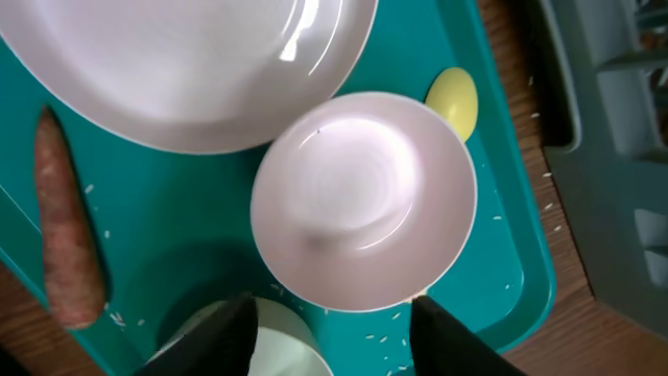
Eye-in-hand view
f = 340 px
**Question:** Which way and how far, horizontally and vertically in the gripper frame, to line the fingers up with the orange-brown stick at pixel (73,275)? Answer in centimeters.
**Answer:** left: 14.6 cm, down: 5.4 cm

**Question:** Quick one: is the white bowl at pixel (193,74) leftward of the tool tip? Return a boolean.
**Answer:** true

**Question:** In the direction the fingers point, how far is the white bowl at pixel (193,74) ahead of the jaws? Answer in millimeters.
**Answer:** ~121 mm

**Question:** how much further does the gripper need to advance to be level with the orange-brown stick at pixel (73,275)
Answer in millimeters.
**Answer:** ~76 mm

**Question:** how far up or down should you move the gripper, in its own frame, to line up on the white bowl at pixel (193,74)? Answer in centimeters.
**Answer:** up: 4.7 cm

